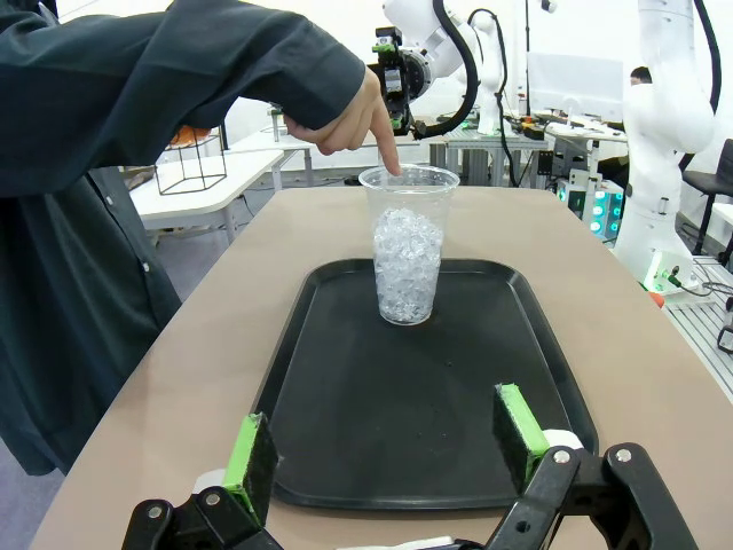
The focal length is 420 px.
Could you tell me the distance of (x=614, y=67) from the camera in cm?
177.7

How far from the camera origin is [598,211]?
2.436m

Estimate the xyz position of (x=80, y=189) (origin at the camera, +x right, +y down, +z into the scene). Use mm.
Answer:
(-308, -99, 364)

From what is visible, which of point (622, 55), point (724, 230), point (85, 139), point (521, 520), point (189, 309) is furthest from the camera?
point (622, 55)

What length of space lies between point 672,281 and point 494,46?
1816 millimetres

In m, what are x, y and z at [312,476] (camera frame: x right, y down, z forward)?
(-0.039, 0.139, 0.273)

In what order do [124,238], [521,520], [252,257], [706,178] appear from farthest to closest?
[706,178], [252,257], [124,238], [521,520]

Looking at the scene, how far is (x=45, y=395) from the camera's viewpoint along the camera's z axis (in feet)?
1.080

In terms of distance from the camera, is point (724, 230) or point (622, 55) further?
point (622, 55)

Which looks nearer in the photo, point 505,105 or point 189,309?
point 189,309

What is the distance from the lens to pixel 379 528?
0.235 m

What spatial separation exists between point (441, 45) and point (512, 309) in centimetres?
45.4

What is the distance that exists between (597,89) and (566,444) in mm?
2473

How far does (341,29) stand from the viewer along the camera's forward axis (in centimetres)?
293.7

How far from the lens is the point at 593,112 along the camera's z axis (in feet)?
6.594

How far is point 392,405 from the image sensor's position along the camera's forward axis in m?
0.332

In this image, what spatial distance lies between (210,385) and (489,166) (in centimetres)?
253.8

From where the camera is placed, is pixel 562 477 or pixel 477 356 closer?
pixel 562 477

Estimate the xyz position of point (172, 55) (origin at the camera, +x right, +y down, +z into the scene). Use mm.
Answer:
(-129, -150, 226)

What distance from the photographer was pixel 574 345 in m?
0.382

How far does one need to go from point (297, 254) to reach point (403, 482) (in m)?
0.387

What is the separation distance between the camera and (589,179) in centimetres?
228.3

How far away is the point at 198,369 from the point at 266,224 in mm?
368
